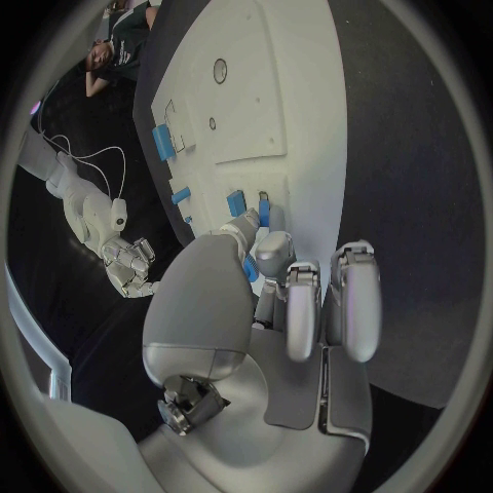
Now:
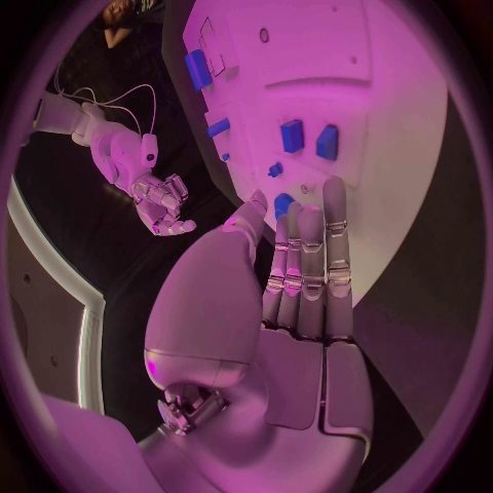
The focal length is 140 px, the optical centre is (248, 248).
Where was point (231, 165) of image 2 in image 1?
[194, 226]
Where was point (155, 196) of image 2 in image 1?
[125, 259]
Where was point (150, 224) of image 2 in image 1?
[119, 286]
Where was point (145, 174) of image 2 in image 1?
[114, 237]
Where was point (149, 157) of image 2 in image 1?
[118, 221]
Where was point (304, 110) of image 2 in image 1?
[243, 182]
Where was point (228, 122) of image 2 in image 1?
[189, 190]
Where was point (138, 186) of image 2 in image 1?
[108, 248]
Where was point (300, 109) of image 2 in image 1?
[240, 182]
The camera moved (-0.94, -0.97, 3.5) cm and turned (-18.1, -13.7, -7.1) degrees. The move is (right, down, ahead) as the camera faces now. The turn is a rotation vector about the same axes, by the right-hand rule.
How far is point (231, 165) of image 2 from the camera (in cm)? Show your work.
Match in image 1: (194, 226)
Lens distortion: too large to triangulate
Depth by eye: about 36.0 cm
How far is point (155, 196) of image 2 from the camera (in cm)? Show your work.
Match in image 1: (125, 259)
Lens distortion: too large to triangulate
Depth by eye: about 20.7 cm
